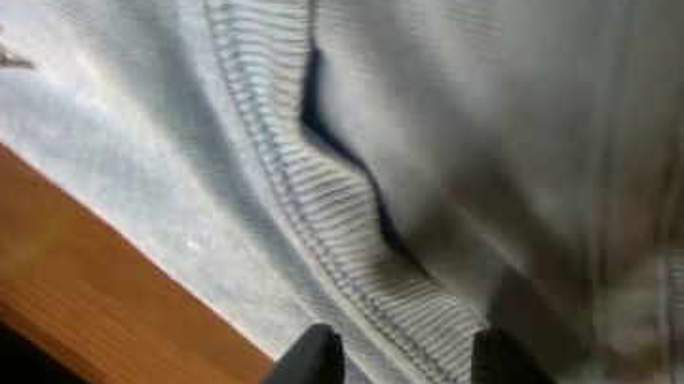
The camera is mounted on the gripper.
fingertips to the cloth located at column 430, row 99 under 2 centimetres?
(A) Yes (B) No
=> (B)
